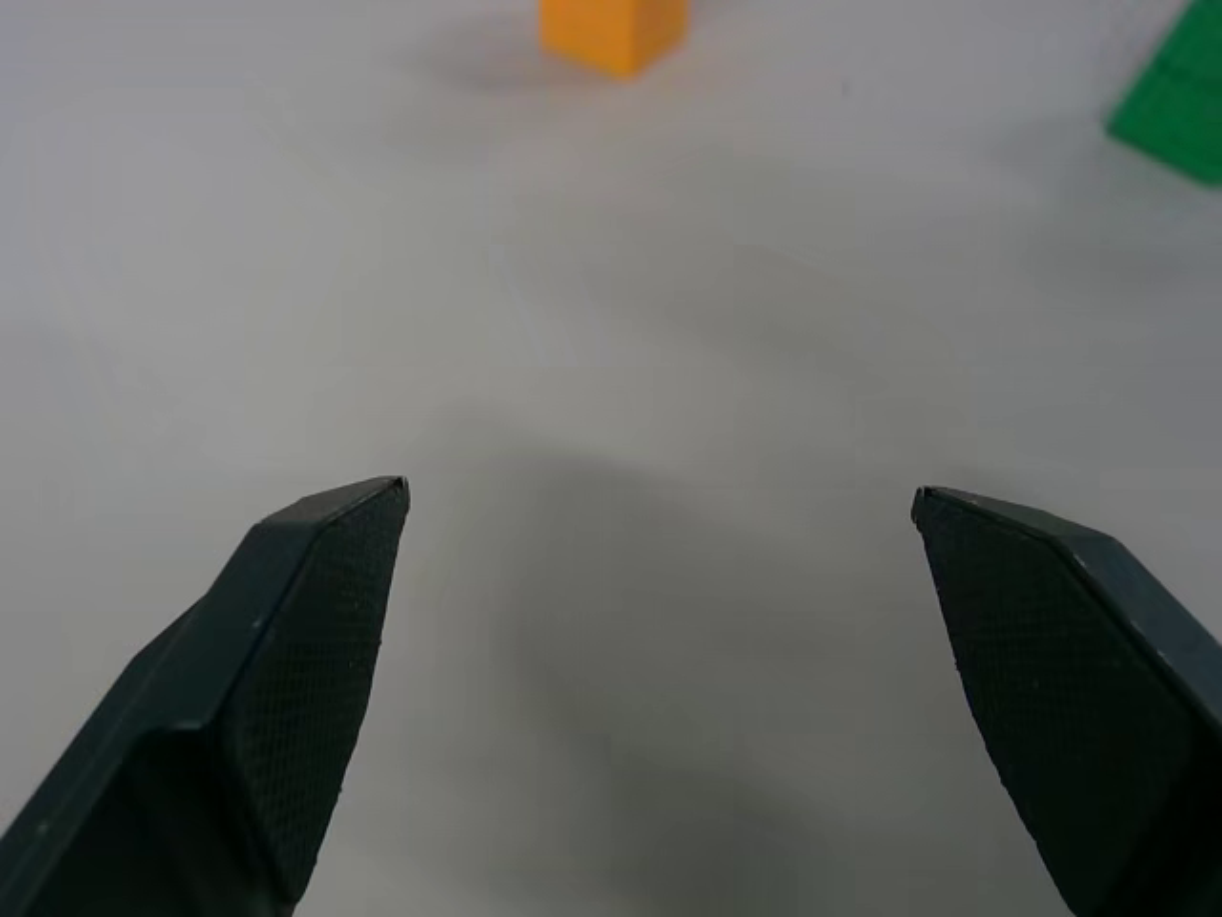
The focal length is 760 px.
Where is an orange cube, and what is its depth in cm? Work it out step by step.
Pixel: (617, 37)
Opposite edges: (541, 39), (680, 39)
Apparent span = 680 - 541 = 139 px
Physical span ≈ 3.8 cm
Depth = focal length * physical span / apparent span = 760 * 3.8 / 139 = 20.8 cm
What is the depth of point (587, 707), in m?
0.096
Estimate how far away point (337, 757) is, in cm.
7.5
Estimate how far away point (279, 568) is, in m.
0.068
